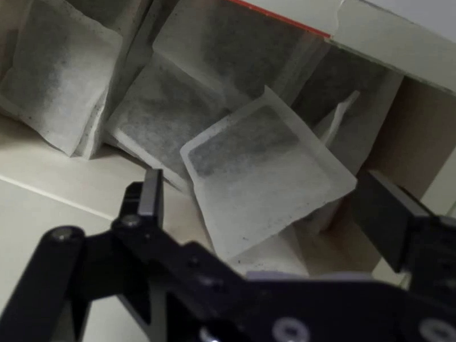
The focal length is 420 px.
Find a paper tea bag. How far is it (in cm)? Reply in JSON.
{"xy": [269, 175], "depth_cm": 20.0}
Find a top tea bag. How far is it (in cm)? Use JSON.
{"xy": [239, 49], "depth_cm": 23.1}
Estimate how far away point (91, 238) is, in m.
0.12
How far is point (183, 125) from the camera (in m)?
0.25
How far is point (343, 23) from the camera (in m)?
0.17
